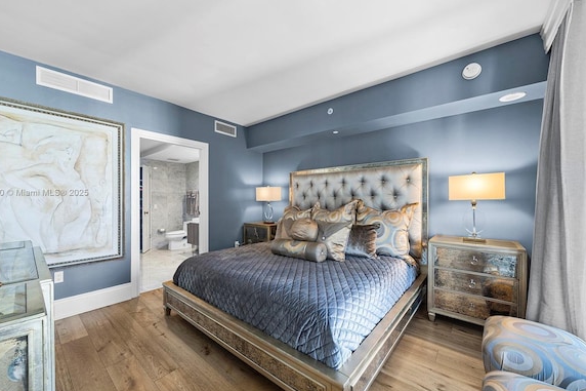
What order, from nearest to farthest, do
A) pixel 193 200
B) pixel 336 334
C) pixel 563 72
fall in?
pixel 336 334 < pixel 563 72 < pixel 193 200

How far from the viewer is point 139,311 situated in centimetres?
246

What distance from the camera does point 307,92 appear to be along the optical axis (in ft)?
9.03

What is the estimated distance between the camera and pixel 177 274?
2276mm

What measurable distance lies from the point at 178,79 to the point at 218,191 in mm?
1651

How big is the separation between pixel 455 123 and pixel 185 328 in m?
3.30

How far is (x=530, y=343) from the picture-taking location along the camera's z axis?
1236 millimetres

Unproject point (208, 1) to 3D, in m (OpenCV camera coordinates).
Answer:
(-0.54, -1.22, 1.49)

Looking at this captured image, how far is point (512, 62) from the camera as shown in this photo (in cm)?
193

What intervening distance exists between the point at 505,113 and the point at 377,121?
1.12 metres

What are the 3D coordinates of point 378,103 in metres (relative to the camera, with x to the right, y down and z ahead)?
(0.89, -0.97, 2.56)

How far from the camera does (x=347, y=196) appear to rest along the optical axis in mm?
3216

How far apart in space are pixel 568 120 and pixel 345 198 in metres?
2.04

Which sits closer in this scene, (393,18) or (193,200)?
(393,18)

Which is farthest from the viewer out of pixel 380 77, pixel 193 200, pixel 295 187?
pixel 193 200

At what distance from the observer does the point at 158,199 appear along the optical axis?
19.3 ft

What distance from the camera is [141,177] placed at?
17.4 ft

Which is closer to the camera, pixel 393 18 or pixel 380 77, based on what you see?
pixel 393 18

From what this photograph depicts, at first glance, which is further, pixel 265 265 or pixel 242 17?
pixel 265 265

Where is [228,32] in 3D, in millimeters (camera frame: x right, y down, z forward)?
(-478, -1206, 1759)

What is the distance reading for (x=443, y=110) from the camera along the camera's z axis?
2369 millimetres

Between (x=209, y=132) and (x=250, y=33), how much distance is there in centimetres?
198

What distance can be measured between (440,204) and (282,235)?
176 centimetres
